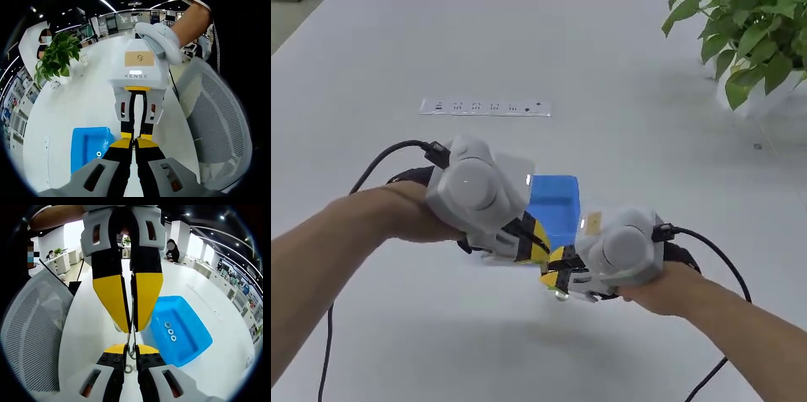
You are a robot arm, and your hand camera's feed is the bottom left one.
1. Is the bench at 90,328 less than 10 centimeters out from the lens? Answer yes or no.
No
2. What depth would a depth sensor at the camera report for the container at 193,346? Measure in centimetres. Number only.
16.3
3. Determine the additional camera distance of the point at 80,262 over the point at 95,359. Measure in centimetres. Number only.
304.7
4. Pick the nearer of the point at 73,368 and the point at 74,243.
point at 73,368
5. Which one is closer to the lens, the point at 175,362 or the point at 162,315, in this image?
point at 175,362
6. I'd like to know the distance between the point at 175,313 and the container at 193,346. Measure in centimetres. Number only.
11.7
